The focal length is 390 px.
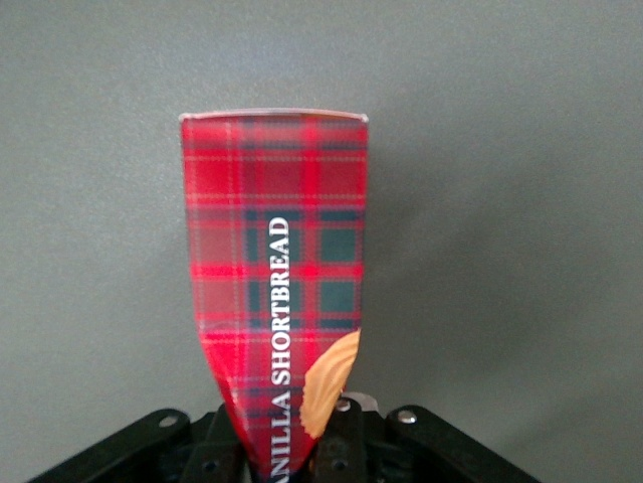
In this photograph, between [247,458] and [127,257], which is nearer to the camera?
[247,458]

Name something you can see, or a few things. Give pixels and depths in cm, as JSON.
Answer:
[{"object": "box", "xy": [276, 253], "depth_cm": 8.4}]

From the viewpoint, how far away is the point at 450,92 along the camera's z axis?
18.0 centimetres

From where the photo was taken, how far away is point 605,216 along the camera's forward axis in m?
0.194

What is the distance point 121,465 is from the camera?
0.092 meters

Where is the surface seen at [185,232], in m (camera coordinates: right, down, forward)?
(-0.068, -0.007, 0.191)

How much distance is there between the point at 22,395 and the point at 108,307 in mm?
69

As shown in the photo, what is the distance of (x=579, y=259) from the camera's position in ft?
0.649

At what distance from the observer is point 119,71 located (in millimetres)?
173

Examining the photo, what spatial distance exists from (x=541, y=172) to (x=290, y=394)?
0.542ft

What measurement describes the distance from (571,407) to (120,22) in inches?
11.68

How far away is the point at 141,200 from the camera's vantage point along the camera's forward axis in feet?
0.606

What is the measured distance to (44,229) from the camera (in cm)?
18.6

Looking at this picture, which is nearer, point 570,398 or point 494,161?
point 494,161

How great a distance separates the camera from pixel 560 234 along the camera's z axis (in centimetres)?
19.5

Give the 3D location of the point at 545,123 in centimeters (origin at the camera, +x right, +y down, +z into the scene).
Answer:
(10.5, -5.9, 18.4)

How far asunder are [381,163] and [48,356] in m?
0.195

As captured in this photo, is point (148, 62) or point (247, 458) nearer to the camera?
point (247, 458)
